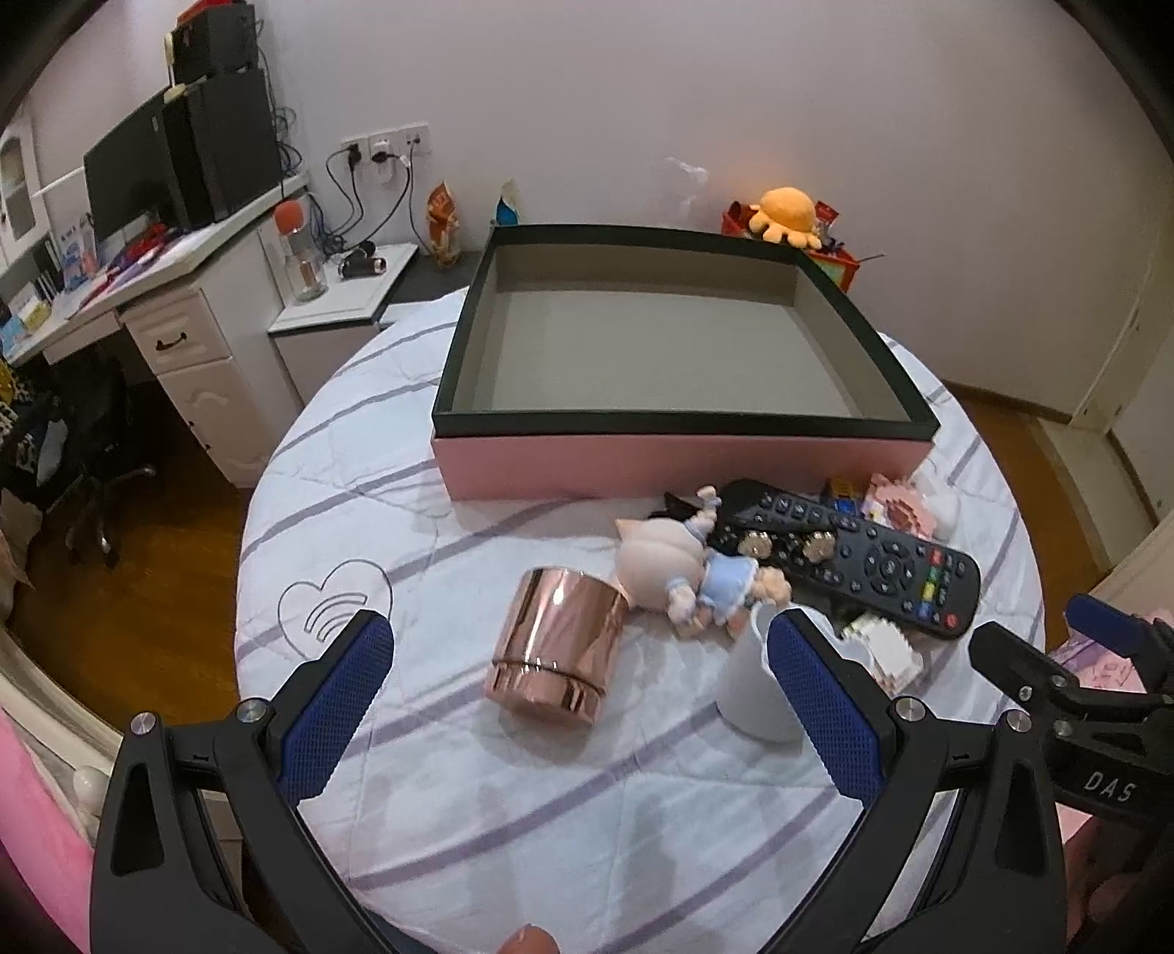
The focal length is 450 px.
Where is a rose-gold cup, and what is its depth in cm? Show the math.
Position in the image: (564, 624)
Endpoints: (503, 628), (613, 660)
Size in pixels = sqrt((613 - 503)^2 + (660 - 628)^2) = 115 px
Physical size: about 4.2 cm
Distance = focal length * physical size / size in pixels = 450 * 4.2 / 115 = 16.4 cm
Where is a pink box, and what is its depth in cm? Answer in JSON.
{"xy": [617, 359], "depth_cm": 30.5}
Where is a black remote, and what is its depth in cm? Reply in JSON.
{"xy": [910, 581], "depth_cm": 16.5}
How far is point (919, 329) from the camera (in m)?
1.239
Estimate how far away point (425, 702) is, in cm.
16.7
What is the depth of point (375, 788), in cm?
14.1
